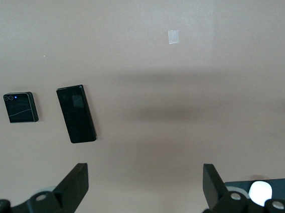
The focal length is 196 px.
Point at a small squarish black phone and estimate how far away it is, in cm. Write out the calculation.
Pixel: (21, 108)
Edges: (18, 92), (23, 122)
Span in the image = √((23 - 18)² + (122 - 92)²) = 30 px
Physical span ≈ 8.4 cm
Depth = focal length · physical span / span in the image = 196 · 8.4 / 30 = 54.9 cm
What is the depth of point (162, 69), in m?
0.475
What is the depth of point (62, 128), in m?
0.540
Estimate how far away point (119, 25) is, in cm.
45.7
